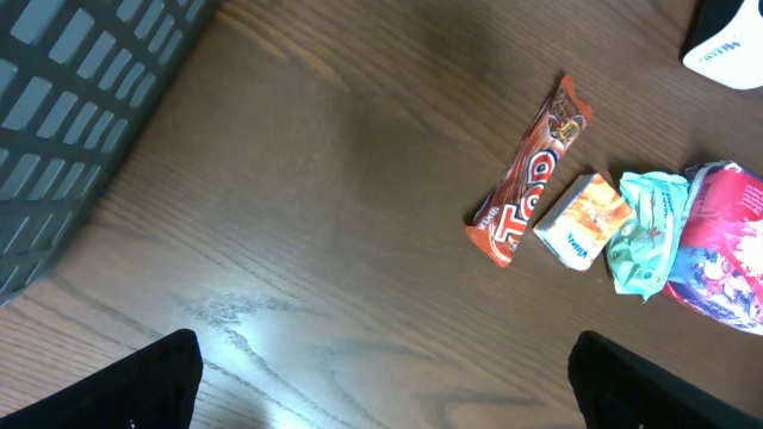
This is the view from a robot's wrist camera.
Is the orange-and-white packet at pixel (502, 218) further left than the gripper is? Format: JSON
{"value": false}
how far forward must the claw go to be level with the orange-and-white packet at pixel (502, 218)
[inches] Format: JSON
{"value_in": 8.6}
